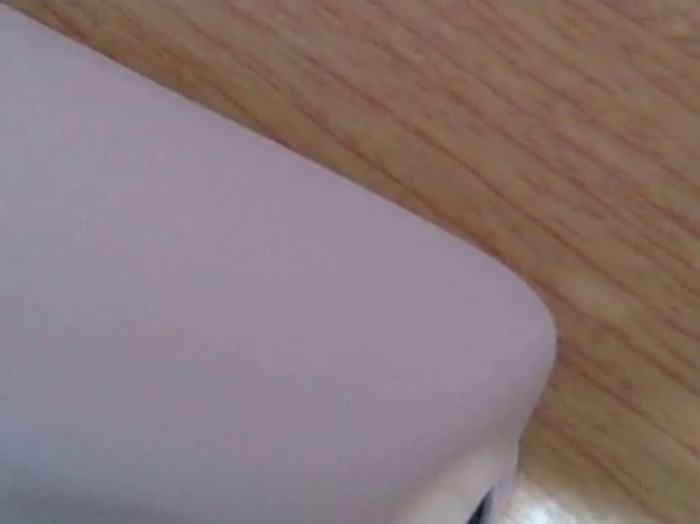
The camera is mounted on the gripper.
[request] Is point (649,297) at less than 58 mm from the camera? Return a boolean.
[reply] False
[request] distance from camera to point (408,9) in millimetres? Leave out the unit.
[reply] 101
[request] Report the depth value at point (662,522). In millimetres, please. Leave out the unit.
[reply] 99
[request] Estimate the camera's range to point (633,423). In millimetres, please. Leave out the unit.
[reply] 98
